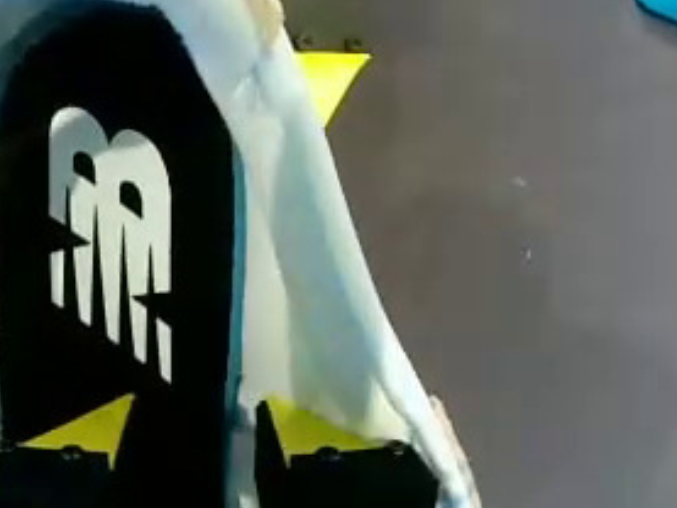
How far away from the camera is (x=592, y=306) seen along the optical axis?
209 mm

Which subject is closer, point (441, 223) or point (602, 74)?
point (441, 223)

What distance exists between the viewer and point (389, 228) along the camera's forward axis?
6.73 inches

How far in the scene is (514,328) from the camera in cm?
19.4

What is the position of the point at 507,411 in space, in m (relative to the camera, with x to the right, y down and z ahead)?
(0.072, 0.064, 0.197)

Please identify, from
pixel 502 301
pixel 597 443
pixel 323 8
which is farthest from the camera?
pixel 597 443

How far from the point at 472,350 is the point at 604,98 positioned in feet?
0.411

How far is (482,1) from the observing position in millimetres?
178

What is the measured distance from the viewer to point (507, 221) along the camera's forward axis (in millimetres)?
188

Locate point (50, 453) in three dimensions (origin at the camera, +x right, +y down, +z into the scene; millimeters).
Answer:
(-49, 38, 77)

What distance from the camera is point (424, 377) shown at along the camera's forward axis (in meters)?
0.181

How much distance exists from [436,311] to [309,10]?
0.381 ft

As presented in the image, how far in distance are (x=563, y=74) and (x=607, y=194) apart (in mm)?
55

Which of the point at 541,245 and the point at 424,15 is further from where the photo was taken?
the point at 541,245

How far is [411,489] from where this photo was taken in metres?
0.083

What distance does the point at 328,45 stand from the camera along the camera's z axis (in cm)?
9.7

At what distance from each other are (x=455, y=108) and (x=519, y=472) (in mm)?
154
